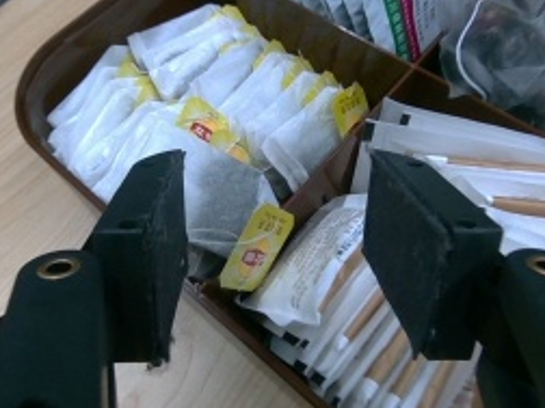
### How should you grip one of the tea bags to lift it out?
Pinch it gently to avoid tearing.

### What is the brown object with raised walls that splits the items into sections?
It is a brown divided tray or organizer box.

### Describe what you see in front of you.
A brown organizer with compartments sits on a light wood-look surface. One section is filled with tea bags that have yellow tags, and another holds slim packets in white and clear wrapping. More packets and a translucent bag are partly visible at the top, and your two black gripper fingers are in the foreground.

### How far does the yellow tag near (256, 247) lie from the point of view of this shot?
approx. 16.5 centimeters

